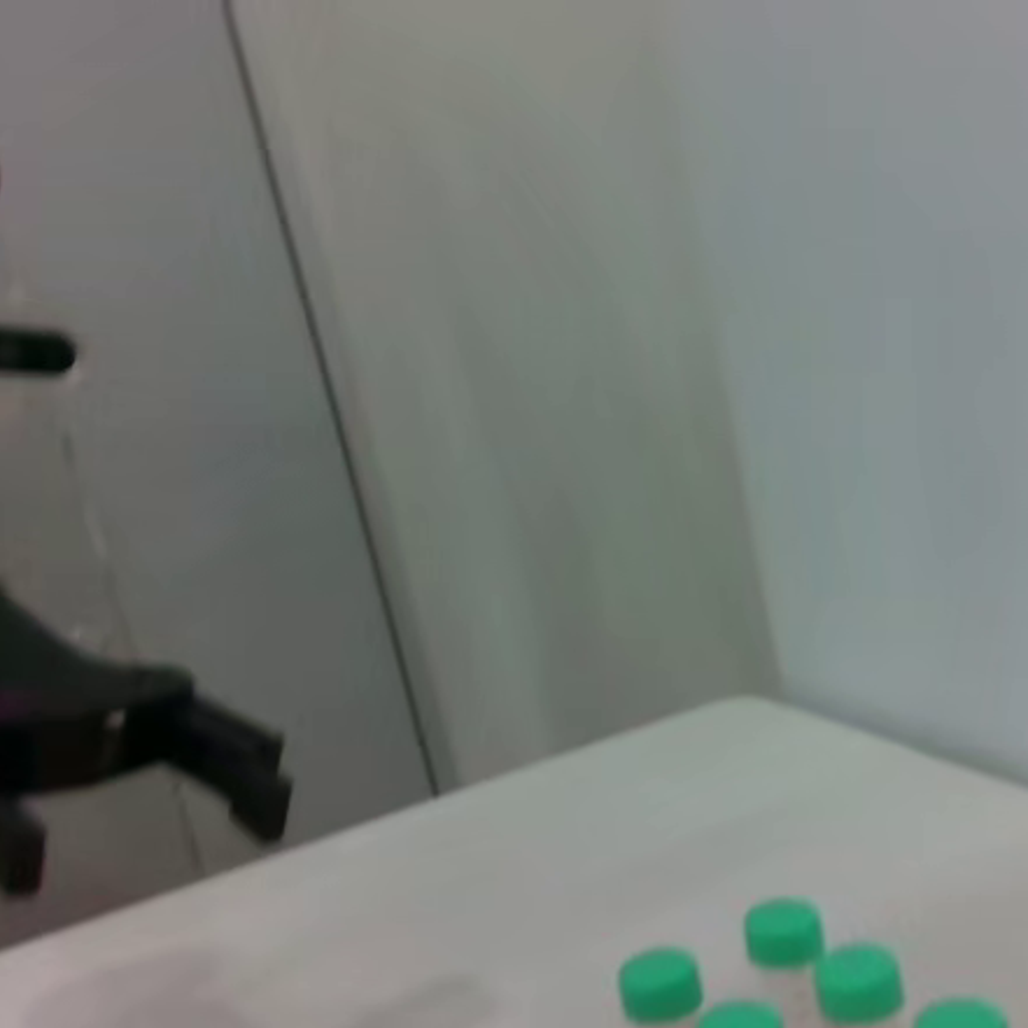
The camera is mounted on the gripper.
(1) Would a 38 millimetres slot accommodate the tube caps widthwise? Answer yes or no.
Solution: Yes
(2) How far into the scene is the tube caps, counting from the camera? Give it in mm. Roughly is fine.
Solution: 386 millimetres
